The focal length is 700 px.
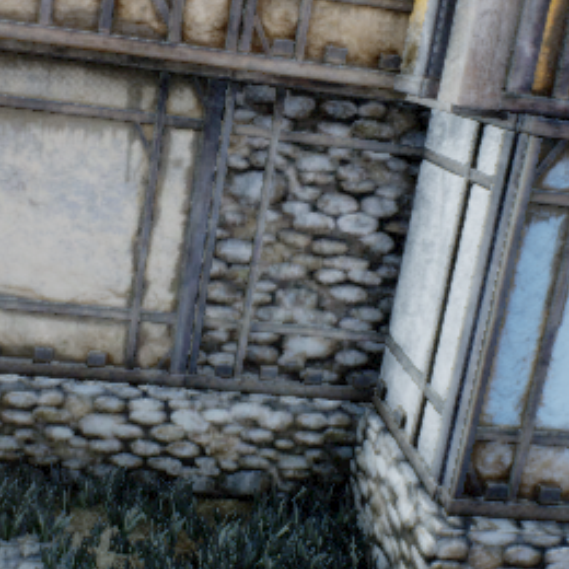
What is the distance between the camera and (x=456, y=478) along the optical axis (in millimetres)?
5699

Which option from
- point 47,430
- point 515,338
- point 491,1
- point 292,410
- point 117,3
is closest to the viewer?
point 491,1

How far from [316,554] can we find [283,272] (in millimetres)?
2347

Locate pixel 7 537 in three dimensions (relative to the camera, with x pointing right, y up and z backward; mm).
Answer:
(-2278, -2001, -5912)

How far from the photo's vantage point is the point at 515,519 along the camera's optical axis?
5.91 meters

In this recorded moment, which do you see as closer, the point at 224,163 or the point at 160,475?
the point at 224,163

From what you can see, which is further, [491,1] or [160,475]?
[160,475]

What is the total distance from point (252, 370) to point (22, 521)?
2.36 m

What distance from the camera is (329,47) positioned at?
207 inches

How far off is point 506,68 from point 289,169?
2106 millimetres

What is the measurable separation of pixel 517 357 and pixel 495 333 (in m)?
0.30

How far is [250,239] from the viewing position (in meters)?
6.38

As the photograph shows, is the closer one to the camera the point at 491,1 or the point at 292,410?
the point at 491,1

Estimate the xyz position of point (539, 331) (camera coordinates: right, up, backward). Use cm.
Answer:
(179, -28, -544)

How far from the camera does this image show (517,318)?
17.6ft

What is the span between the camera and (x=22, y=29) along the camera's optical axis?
473 centimetres

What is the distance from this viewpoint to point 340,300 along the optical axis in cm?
678

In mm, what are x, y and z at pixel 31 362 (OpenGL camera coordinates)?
(-2305, -673, -6324)

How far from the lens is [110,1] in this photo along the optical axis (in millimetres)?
4799

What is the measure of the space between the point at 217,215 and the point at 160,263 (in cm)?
68

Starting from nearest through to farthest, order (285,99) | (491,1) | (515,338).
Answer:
(491,1)
(515,338)
(285,99)

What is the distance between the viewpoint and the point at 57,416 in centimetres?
638

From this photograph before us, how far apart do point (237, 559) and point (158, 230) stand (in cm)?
278
